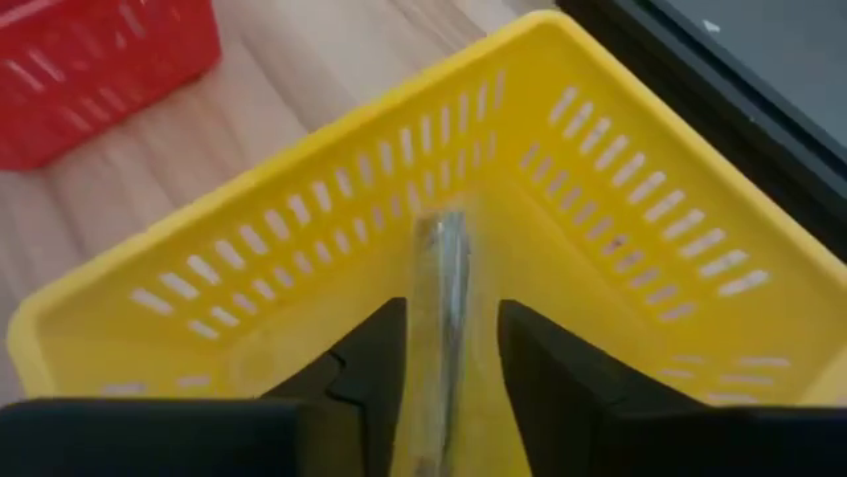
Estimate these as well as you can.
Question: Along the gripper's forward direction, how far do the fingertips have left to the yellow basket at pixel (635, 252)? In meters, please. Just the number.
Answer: 0.029

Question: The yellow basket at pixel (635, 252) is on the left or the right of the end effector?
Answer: right

